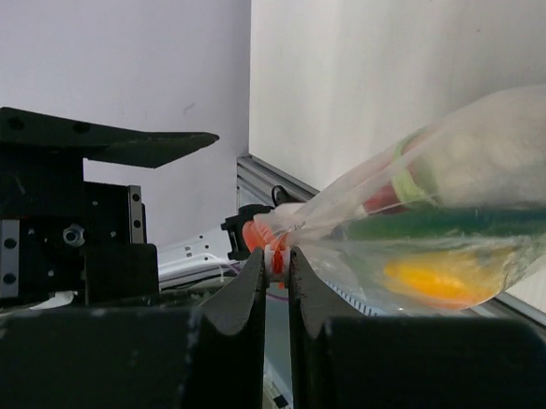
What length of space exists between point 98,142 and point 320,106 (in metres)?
0.402

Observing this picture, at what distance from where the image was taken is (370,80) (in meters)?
0.468

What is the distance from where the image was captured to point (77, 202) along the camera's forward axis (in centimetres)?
24.4

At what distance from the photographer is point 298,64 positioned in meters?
0.609

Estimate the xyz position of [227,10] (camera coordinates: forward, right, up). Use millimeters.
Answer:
(757, -94, 399)

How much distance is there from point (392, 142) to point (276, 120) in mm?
302

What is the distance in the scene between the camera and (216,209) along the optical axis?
911mm

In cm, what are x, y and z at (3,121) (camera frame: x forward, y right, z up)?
(21.7, -15.9, 4.9)

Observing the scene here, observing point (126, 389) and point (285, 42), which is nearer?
point (126, 389)

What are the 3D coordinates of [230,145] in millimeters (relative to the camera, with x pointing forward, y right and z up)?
(867, -99, 138)

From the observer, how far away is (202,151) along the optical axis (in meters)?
0.841

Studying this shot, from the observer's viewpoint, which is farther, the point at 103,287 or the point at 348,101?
the point at 348,101

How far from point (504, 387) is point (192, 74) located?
2.681ft

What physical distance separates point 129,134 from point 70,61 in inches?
21.74

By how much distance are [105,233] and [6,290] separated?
0.240 feet

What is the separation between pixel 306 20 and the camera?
0.569 metres

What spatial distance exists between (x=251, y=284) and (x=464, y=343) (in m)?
0.073

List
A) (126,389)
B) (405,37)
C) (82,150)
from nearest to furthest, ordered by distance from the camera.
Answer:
(126,389) → (82,150) → (405,37)

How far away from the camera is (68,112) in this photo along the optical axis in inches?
27.19

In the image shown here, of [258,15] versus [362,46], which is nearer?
[362,46]

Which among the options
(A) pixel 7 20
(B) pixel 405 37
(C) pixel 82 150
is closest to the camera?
(C) pixel 82 150

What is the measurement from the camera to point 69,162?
245 millimetres

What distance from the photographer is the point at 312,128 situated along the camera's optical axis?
1.977 ft
